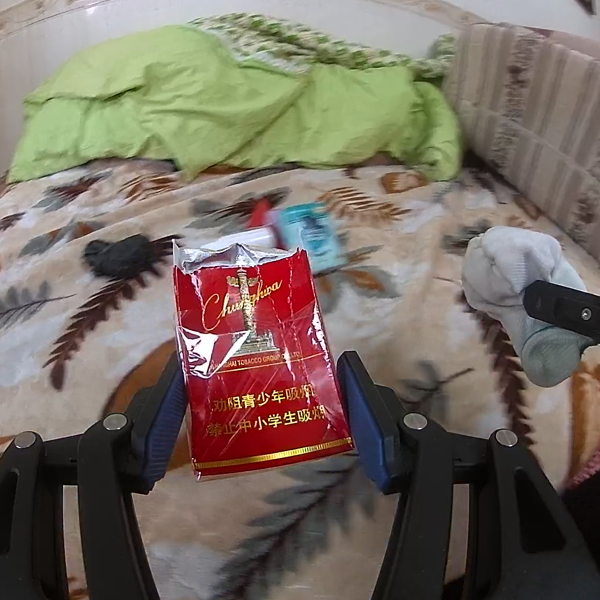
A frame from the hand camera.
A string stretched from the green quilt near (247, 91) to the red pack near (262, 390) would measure 24.9 inches.
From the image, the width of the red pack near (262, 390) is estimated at 1.9 inches.
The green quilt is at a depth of 22.9 inches.
